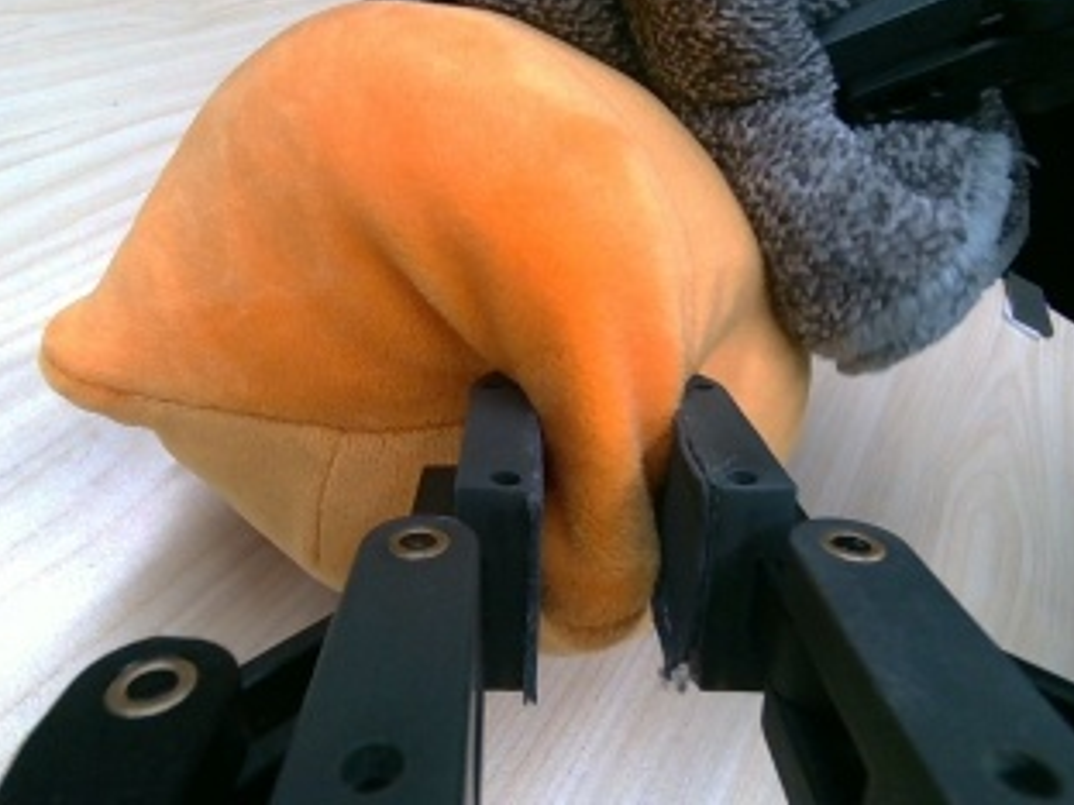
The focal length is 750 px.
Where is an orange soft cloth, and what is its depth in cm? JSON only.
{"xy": [438, 211], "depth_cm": 8.5}
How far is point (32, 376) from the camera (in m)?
0.179
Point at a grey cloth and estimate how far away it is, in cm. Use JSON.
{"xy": [882, 204], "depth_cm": 12.0}
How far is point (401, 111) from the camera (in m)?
0.085
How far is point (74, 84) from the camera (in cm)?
25.4
